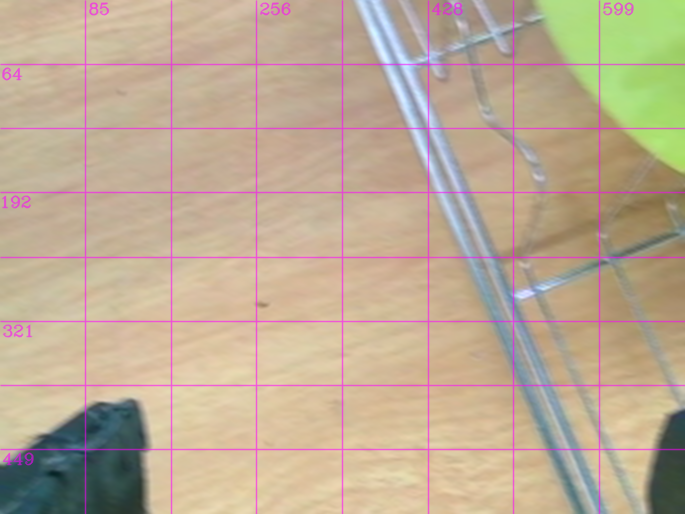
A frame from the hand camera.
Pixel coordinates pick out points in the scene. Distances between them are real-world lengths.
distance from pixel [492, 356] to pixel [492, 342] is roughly 0.006 meters
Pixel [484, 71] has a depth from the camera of 0.360 meters.
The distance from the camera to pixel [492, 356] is 0.321 meters.
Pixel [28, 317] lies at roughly 0.360 meters from the camera.
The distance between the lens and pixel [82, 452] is 0.086 meters.
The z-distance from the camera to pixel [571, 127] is 0.344 meters.
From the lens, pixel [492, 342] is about 0.322 meters away.
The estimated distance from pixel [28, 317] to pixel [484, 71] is 0.225 meters.
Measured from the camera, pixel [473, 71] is 0.357 meters away.
